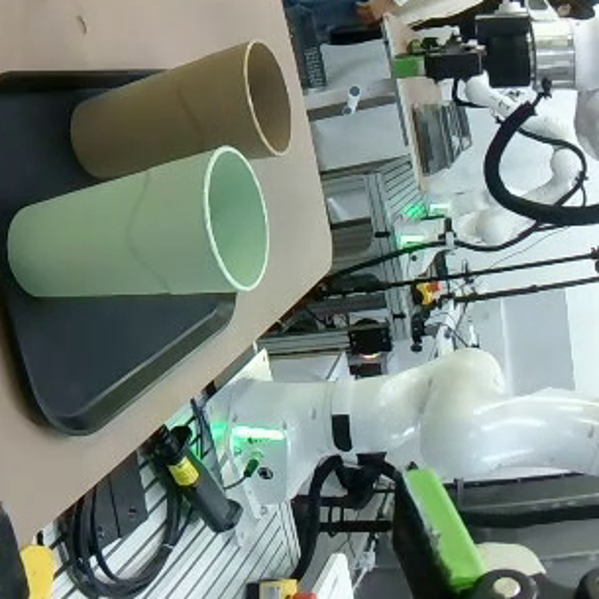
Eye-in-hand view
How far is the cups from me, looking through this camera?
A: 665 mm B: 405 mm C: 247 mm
B

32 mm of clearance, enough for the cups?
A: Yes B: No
B

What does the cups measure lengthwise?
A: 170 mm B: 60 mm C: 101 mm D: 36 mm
A

